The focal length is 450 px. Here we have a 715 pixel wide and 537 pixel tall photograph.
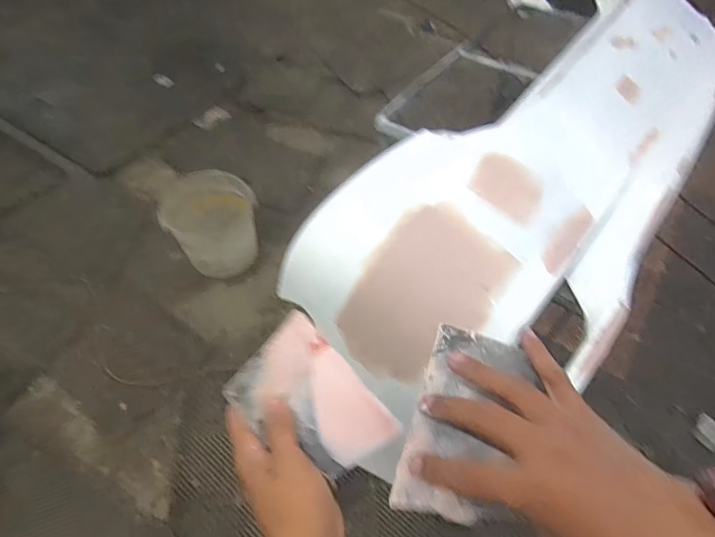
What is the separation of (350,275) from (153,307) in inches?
47.94

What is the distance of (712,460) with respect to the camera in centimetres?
146.3

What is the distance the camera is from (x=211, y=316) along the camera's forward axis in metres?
1.719

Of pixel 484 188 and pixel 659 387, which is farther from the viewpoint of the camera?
pixel 659 387

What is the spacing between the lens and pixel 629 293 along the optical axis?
0.641 m

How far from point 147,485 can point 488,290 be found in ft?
4.200

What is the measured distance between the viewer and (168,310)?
1731mm

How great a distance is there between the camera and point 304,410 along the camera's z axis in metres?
0.400

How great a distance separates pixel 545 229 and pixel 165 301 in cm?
149.0

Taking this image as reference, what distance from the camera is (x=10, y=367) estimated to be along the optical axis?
62.13 inches

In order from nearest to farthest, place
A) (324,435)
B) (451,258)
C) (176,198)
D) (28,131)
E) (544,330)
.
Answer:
(324,435) < (451,258) < (544,330) < (176,198) < (28,131)

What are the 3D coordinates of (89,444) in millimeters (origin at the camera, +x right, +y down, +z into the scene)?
(-839, 554, 1449)

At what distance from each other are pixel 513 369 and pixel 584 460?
87 millimetres

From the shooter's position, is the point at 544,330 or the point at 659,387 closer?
the point at 544,330

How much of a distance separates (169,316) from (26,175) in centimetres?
103.7

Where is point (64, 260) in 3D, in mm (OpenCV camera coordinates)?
(-1159, -30, 1833)

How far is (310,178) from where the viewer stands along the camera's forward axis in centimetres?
218.4

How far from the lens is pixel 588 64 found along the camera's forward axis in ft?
2.718

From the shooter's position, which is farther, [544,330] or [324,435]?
[544,330]

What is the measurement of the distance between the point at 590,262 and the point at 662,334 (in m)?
1.327

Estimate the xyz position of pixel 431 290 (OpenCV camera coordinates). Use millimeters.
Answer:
(113, 34, 684)

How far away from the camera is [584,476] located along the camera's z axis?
0.863ft

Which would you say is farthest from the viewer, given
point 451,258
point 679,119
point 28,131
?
point 28,131
